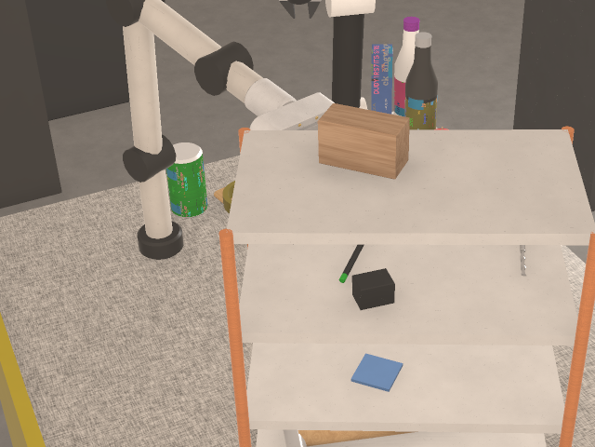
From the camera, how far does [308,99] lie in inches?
60.17

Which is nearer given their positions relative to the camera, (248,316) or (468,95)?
(248,316)

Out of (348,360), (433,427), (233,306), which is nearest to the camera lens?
(233,306)

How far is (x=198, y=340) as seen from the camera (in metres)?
1.678

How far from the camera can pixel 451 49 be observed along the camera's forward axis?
155.06 inches

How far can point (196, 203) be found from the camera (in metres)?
1.927

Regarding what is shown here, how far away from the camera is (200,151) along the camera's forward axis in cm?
189.6

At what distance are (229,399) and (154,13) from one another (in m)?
0.565

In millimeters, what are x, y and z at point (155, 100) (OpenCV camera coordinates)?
(-220, -191, 1692)

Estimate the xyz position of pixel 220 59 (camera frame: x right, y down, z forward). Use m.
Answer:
(-0.109, -0.233, 1.550)

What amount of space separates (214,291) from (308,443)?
0.392 metres

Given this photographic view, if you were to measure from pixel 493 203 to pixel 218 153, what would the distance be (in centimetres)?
228.9

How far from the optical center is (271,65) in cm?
388.8

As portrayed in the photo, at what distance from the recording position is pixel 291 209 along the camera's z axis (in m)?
1.190

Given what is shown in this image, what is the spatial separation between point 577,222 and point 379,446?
474mm

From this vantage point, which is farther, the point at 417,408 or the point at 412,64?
the point at 412,64

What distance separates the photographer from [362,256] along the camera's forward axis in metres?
1.349
